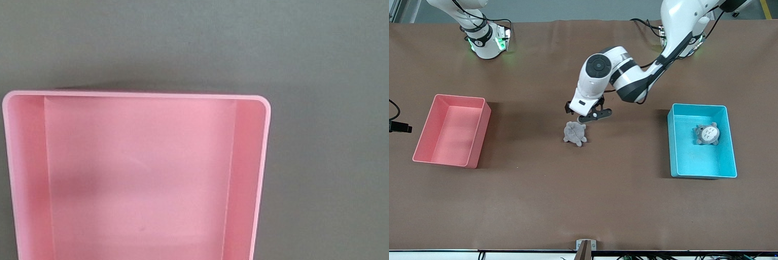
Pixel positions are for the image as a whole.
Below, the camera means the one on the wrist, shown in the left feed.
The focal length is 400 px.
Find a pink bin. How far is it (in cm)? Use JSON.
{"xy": [23, 237], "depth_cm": 40.9}
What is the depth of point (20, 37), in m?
0.427
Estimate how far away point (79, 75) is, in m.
0.440
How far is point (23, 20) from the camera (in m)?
0.421
